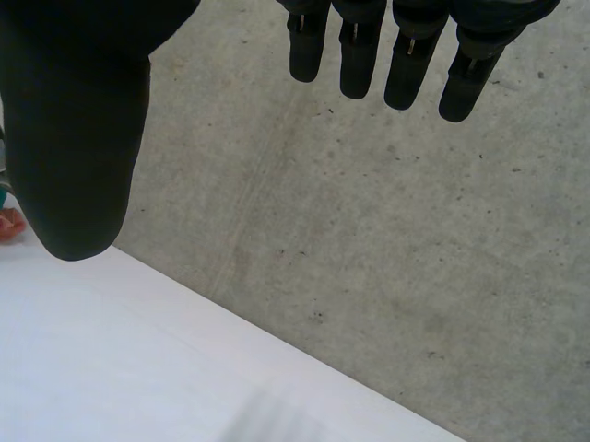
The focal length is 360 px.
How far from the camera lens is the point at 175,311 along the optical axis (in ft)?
2.022

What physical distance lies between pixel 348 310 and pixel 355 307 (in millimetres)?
14

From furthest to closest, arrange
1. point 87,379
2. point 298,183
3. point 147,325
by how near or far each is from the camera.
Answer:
point 298,183, point 147,325, point 87,379

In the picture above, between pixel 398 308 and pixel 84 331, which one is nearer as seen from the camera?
pixel 84 331

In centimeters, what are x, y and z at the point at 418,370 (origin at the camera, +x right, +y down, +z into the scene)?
(22.1, 26.6, 62.9)

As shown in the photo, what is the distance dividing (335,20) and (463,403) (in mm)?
706

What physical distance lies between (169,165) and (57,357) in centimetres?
43.1

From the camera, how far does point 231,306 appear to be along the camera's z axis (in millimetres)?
715

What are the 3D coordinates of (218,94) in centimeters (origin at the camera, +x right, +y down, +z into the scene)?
(-14.3, -24.2, 71.0)

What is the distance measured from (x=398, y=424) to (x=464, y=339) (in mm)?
176

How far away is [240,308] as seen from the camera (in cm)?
71.1

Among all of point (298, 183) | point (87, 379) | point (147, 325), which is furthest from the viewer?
point (298, 183)

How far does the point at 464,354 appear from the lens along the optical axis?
610 millimetres

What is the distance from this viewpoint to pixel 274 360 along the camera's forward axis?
0.598 metres

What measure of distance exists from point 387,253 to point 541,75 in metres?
0.375

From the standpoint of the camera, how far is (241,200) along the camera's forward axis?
70.5 cm

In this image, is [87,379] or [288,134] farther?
[288,134]

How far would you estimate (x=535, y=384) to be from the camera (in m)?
0.584

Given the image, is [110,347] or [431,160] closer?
[110,347]

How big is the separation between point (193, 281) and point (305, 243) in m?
0.247

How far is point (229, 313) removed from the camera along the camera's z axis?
0.699 metres

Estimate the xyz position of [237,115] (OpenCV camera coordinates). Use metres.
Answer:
(-0.105, -0.198, 0.701)

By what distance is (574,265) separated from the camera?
0.566m
